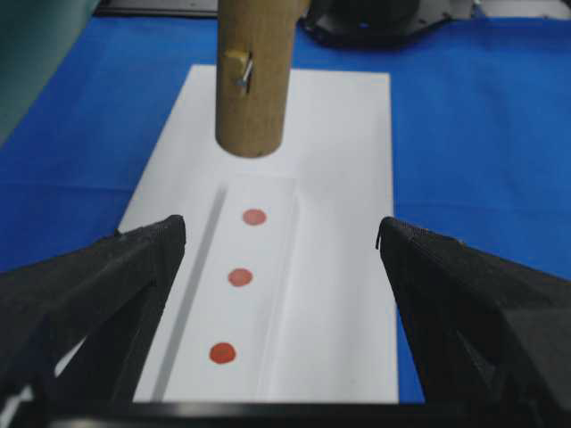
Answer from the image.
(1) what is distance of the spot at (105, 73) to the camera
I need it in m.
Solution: That's 0.652 m.
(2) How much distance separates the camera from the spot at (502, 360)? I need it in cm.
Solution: Looks like 9.0 cm.
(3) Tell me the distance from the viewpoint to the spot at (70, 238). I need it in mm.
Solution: It's 463 mm away.
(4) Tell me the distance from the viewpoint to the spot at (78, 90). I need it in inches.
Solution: Approximately 24.7 in.
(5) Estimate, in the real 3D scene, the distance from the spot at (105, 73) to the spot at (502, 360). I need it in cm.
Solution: About 63.5 cm, straight-line.
